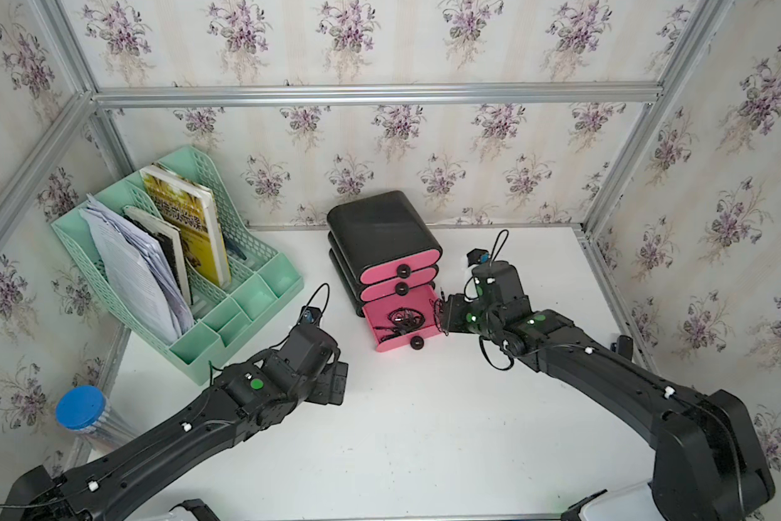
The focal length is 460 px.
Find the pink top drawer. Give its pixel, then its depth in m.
(377, 274), 0.930 m
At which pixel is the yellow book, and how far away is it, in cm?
(193, 207), 92.2 cm
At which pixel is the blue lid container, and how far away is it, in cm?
(91, 415), 70.2 cm
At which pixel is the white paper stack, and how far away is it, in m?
(147, 286), 0.862 m
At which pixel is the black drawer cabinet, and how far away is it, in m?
(366, 231), 0.997 m
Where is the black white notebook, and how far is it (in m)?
(169, 237), 0.921 m
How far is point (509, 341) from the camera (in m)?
0.634
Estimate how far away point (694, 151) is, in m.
0.918
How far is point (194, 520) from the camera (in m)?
0.649
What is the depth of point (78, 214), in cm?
89.3
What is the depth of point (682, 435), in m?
0.429
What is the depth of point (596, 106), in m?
1.017
